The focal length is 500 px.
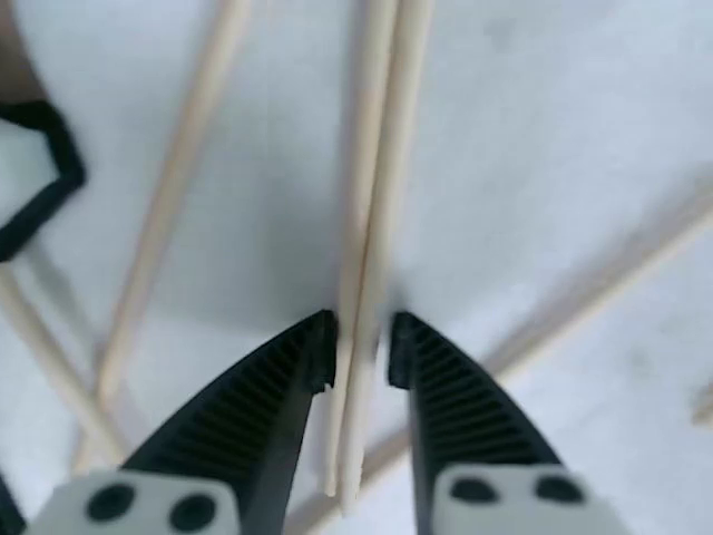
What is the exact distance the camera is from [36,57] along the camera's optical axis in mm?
111

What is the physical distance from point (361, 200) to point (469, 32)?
0.044m

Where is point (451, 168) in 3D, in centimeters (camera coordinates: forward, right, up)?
(12.2, 2.5, 2.2)

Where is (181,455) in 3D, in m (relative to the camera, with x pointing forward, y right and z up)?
(0.087, -0.029, -0.033)

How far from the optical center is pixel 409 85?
113mm

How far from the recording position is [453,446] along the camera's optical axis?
0.089 m

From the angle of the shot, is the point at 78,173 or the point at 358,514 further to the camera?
the point at 358,514

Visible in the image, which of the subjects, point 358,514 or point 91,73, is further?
point 358,514

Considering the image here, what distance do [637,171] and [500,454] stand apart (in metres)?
0.081

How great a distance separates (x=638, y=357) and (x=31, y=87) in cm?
16.8

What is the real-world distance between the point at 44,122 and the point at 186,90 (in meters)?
0.033

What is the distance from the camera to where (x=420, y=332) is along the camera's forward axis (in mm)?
120

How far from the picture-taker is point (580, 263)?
0.434 ft

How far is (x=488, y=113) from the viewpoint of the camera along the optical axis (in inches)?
4.65

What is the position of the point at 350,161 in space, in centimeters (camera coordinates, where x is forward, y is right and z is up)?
(12.1, 0.0, 2.4)

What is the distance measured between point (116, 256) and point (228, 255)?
0.028 metres

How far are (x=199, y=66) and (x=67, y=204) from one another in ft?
0.153

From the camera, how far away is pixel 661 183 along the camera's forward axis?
12.6cm

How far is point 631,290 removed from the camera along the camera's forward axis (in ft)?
0.445

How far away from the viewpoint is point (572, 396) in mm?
146
